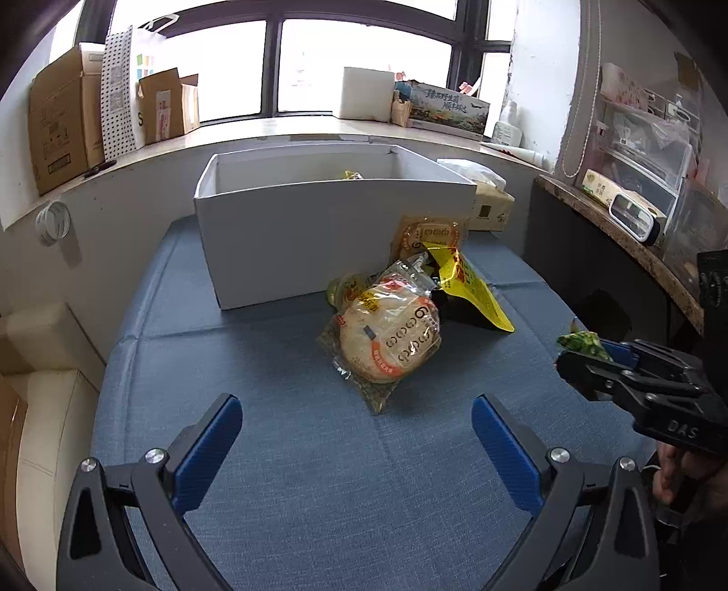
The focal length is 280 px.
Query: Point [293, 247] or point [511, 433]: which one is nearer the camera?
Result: Point [511, 433].
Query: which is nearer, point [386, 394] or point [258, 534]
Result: Point [258, 534].
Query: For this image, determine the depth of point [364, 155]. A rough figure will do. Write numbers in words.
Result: Forty centimetres.
